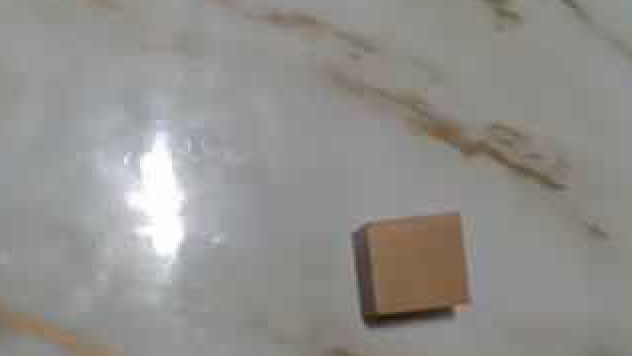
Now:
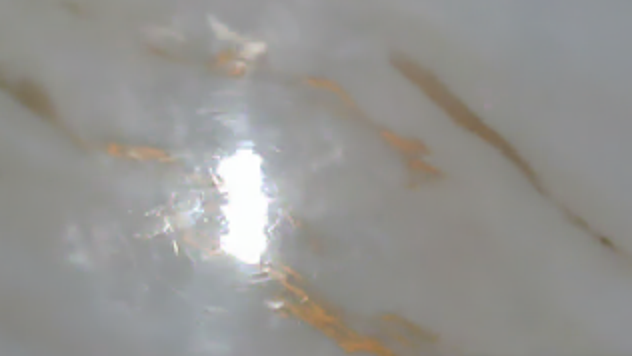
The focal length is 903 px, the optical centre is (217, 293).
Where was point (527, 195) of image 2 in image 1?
[579, 29]
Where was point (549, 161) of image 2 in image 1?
[592, 3]
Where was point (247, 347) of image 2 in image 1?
[392, 159]
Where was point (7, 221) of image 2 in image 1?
[197, 83]
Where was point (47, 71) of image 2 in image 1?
out of view
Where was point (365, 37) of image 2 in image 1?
out of view
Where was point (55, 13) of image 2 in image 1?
out of view
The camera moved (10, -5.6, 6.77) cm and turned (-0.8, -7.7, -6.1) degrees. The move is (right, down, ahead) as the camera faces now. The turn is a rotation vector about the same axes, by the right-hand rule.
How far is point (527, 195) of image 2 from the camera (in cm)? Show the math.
In image 1: (579, 29)
Lens distortion: small
Without the rotation = (579, 29) rotated by (0.8, 7.7, 6.1) degrees = (760, 46)
Disparity in x = 760 - 527 = 233 px
Pixels from centre = 760 - 217 = 543 px
Depth = (focal length * move right - pixels from centre * move ahead) / disparity = (903 * 10 - 543 * 6.77) / 233 = (9030 - 3676.11) / 233 = 5353.89 / 233 = 23.0 cm
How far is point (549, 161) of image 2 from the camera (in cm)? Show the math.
In image 1: (592, 3)
Lens distortion: small
Without the rotation = (592, 3) rotated by (0.8, 7.7, 6.1) degrees = (778, 19)
Disparity in x = 778 - 549 = 229 px
Pixels from centre = 778 - 217 = 561 px
Depth = (focal length * move right - pixels from centre * move ahead) / disparity = (903 * 10 - 561 * 6.77) / 229 = (9030 - 3797.97) / 229 = 5232.03 / 229 = 22.8 cm
